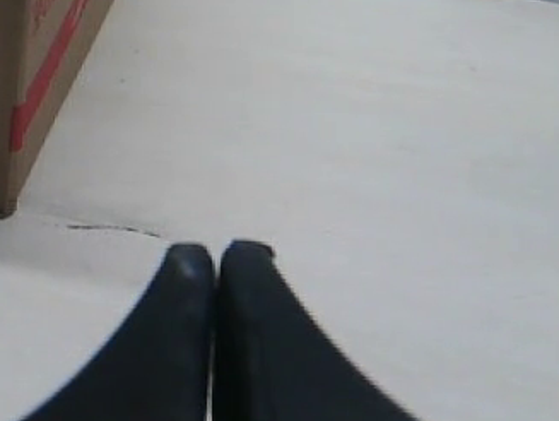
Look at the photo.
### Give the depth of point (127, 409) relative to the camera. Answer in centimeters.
About 7.4 cm.

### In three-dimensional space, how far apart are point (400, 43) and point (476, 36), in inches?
It comes to 2.5 in.

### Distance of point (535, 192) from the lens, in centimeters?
Around 48.2 cm.

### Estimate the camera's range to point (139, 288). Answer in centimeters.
Roughly 36.8 cm from the viewpoint.

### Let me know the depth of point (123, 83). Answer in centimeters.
The depth is 48.5 cm.

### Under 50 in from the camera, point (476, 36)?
yes

